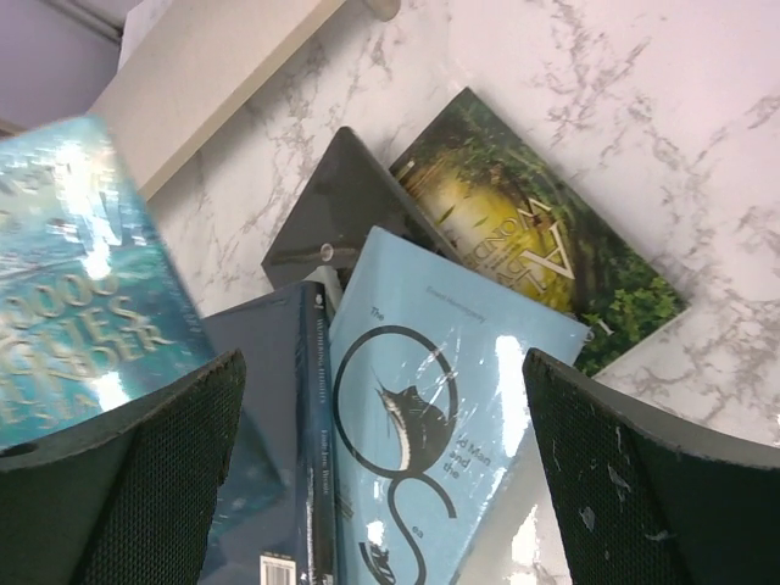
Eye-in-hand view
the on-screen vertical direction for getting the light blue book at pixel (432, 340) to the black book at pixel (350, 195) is up
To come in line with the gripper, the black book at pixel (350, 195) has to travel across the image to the right.
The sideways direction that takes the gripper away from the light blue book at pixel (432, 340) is left.
